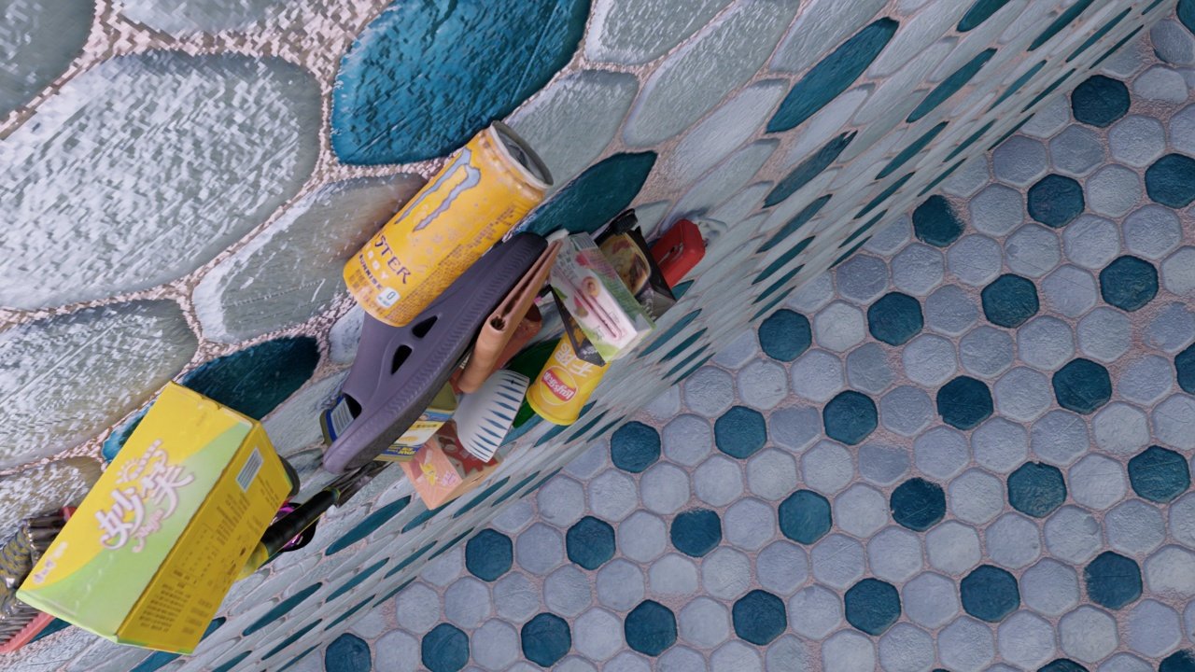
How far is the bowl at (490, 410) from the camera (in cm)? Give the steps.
Opposite edges: (510, 370), (472, 455)
Real size ≈ 11.5 cm
Apparent size = √((510 − 472)² + (455 − 370)²) = 93 px
Focal length ≈ 860 px
Distance = focal length × real size / apparent size = 860 × 11.5 / 93 = 106.3 cm
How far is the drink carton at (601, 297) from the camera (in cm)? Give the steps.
Opposite edges: (548, 239), (630, 350)
Real size ≈ 13.4 cm
Apparent size = √((630 − 548)² + (350 − 239)²) = 138 px
Distance = focal length × real size / apparent size = 860 × 13.4 / 138 = 83.5 cm
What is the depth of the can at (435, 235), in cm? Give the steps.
Opposite edges: (358, 304), (529, 147)
Real size ≈ 15.3 cm
Apparent size = √((529 − 358)² + (304 − 147)²) = 232 px
Distance = focal length × real size / apparent size = 860 × 15.3 / 232 = 56.7 cm
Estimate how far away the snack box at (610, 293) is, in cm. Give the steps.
Opposite edges: (556, 236), (632, 349)
Real size ≈ 14.5 cm
Apparent size = √((632 − 556)² + (349 − 236)²) = 136 px
Distance = focal length × real size / apparent size = 860 × 14.5 / 136 = 91.7 cm
